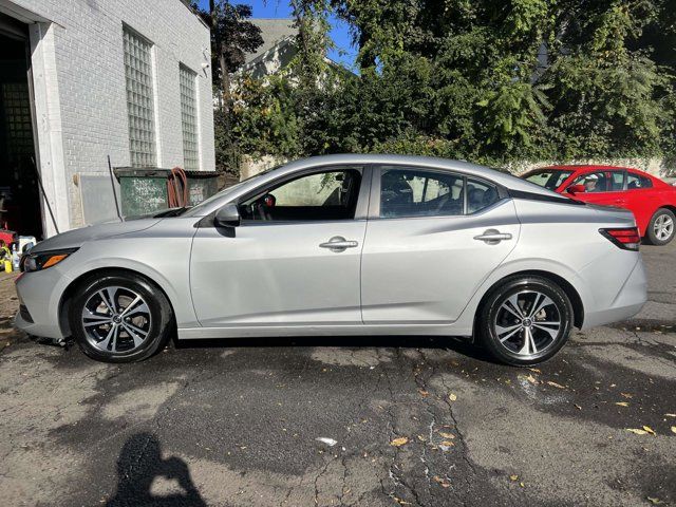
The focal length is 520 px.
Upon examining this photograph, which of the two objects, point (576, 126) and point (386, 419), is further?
point (576, 126)

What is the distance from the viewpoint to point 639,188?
9.59 metres

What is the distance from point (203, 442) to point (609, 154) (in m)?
16.4

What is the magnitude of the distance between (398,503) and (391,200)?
7.16 ft

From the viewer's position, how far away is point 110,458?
2.85 meters

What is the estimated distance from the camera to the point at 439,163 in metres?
4.10

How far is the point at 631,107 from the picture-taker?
15242 mm

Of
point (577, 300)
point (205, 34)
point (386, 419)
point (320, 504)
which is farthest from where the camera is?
point (205, 34)

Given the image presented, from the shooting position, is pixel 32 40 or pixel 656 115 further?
pixel 656 115

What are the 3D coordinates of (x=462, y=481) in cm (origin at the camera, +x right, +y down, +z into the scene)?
(63, 116, 267)

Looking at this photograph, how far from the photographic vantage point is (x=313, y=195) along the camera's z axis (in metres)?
5.45

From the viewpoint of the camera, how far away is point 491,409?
3432 millimetres

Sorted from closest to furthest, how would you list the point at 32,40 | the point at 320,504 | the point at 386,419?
the point at 320,504, the point at 386,419, the point at 32,40

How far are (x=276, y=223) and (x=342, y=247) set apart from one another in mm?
549

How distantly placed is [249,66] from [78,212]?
1636 cm

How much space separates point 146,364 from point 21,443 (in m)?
1.15

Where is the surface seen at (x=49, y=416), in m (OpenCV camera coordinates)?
(-1.83, 1.04, 3.32)

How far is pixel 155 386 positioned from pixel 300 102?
14.1m

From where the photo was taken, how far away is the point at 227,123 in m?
17.4

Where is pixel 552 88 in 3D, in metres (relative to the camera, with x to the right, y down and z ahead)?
(6.55, -5.04, 15.95)

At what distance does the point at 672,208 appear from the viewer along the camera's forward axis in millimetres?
9914

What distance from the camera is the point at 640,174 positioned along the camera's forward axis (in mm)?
9711

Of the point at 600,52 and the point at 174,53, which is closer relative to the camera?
the point at 174,53
